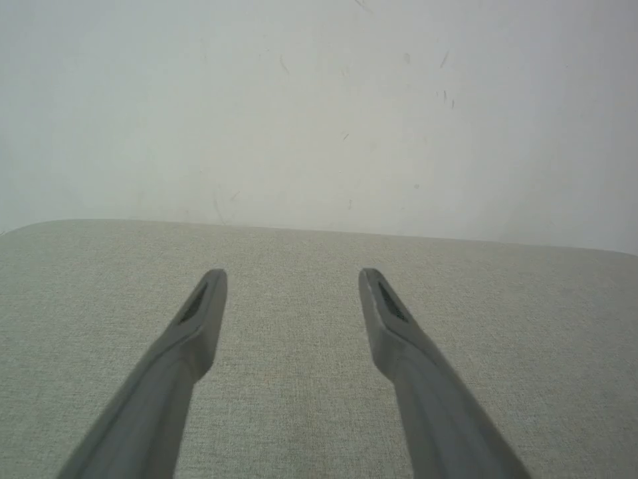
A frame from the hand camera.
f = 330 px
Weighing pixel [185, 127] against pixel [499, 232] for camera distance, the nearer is pixel [185, 127].
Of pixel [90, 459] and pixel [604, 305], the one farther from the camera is pixel [604, 305].
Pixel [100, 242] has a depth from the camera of 15.8 in.
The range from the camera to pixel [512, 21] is 20.9 in.
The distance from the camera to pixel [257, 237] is 17.5 in.
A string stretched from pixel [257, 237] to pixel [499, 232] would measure 21.3 in.
